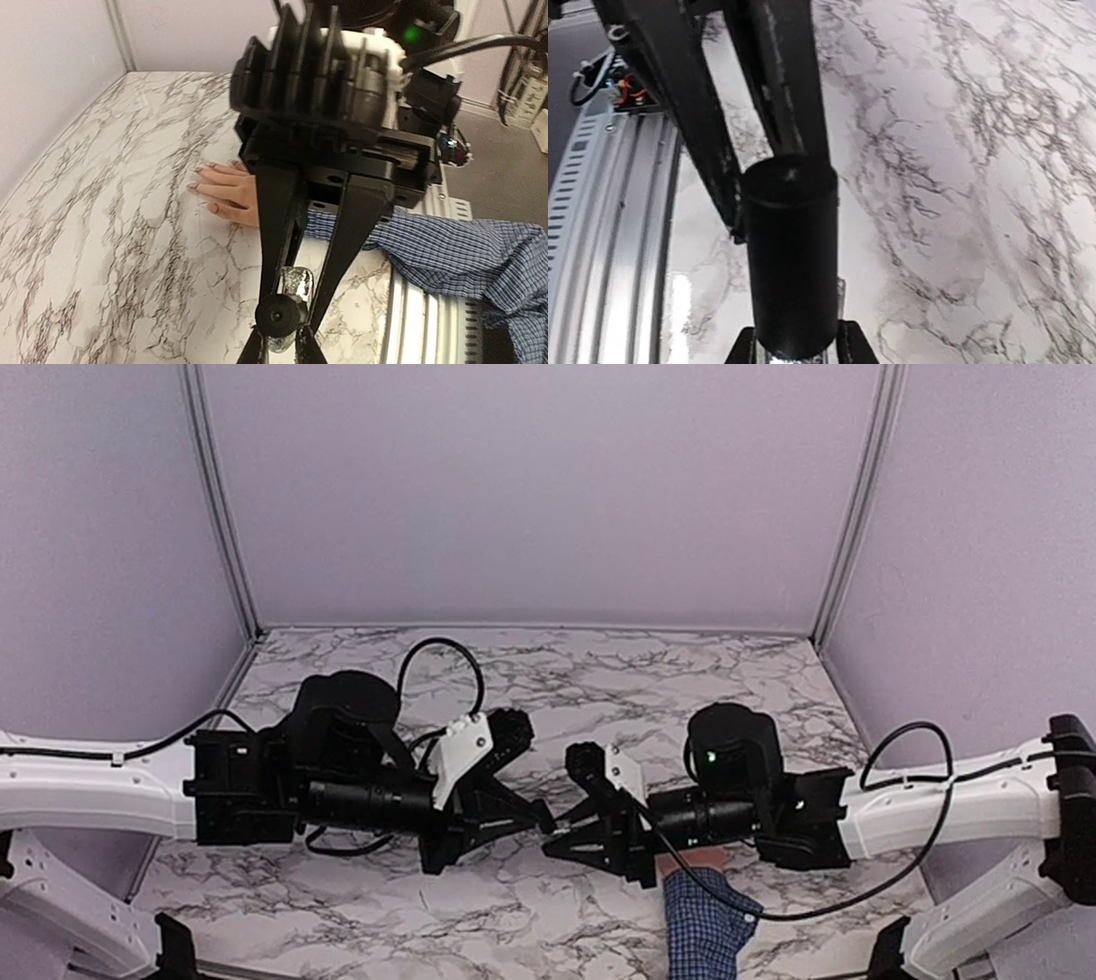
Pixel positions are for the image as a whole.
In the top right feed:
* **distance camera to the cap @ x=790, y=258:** 6 cm
